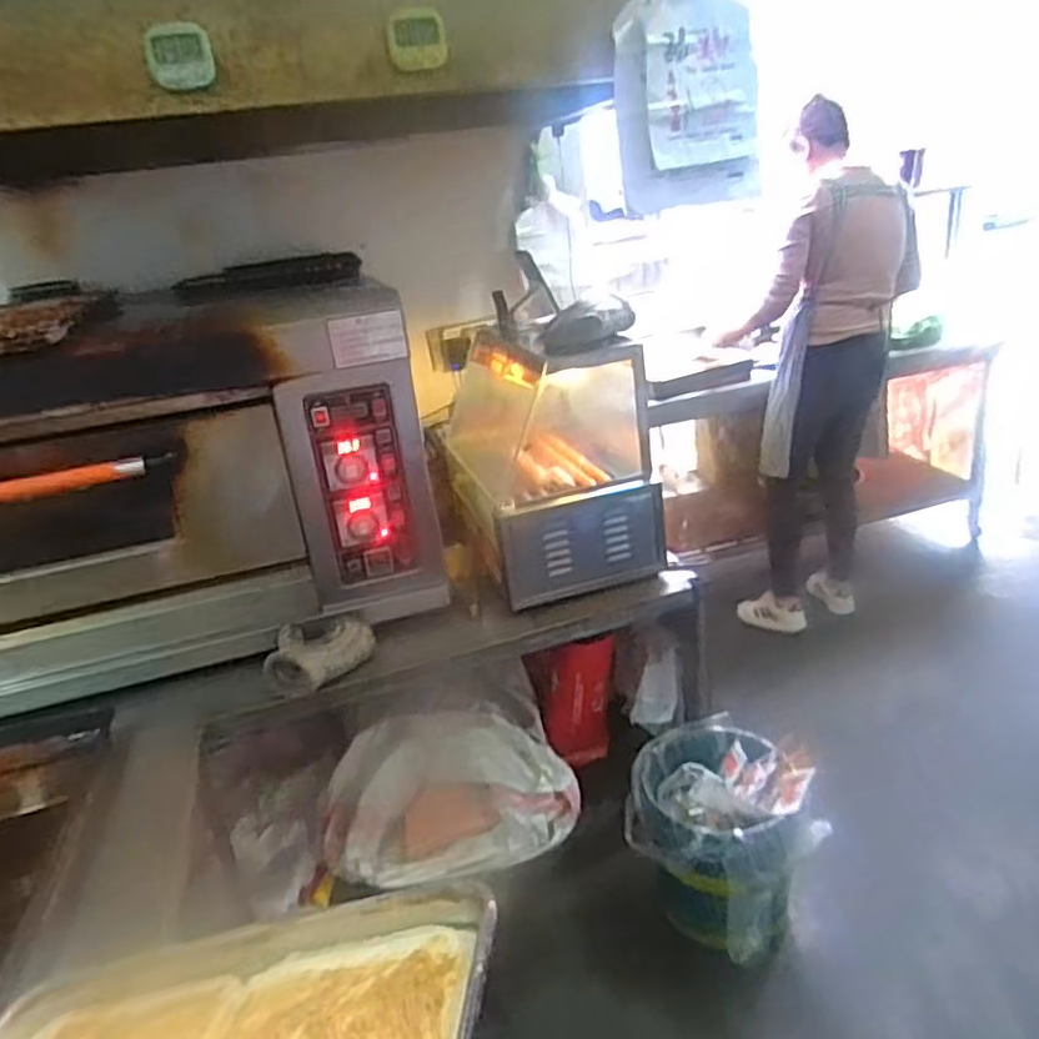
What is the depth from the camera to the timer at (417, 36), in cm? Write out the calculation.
Edge pixels: (418, 7), (418, 72)
True span across the line of sight ~ 9.2 cm
Span in the image = 72 - 7 = 65 px
Focal length ~ 780 px
Depth = focal length * true span / span in the image = 780 * 9.2 / 65 = 110.4 cm
